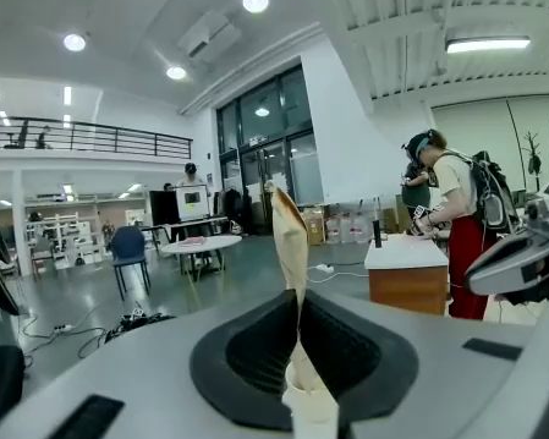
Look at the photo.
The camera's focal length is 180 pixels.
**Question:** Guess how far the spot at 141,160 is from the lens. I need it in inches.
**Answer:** 185.9 inches

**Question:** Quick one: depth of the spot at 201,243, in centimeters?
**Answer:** 108.5 centimeters

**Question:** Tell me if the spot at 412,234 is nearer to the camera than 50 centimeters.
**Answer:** nope

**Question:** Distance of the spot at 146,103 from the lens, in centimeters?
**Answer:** 480.6 centimeters

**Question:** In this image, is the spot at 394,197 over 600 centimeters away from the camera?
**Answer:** nope

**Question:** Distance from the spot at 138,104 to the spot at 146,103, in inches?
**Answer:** 10.3 inches

